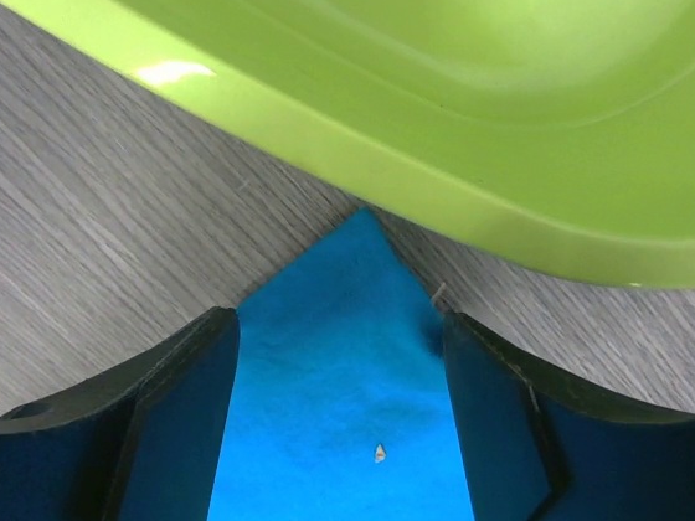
- pixel x=602, y=46 to pixel x=137, y=377 straight line (millimeters): 140
- pixel x=173, y=428 to pixel x=46, y=196 straight line (millimeters): 96
- pixel x=41, y=15 to pixel x=500, y=376 straight line (millimeters): 97
- viewer distance to pixel x=602, y=46 (millimeters): 130
- pixel x=565, y=479 depth estimate (millimeters): 70
- pixel x=500, y=376 depth from viewpoint (millimeters): 99
